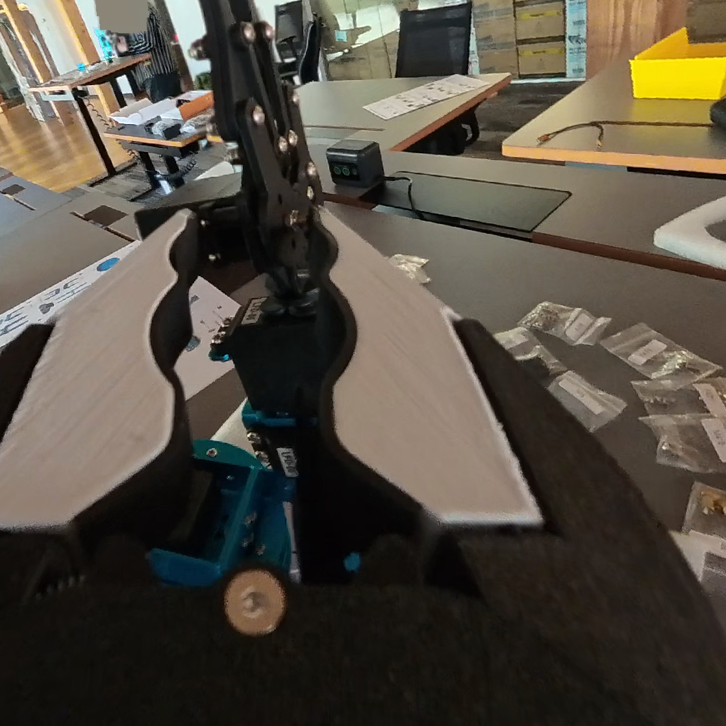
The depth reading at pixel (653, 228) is 22.1 inches.
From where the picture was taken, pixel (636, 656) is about 2.5 inches away.
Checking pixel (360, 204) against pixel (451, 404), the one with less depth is pixel (451, 404).
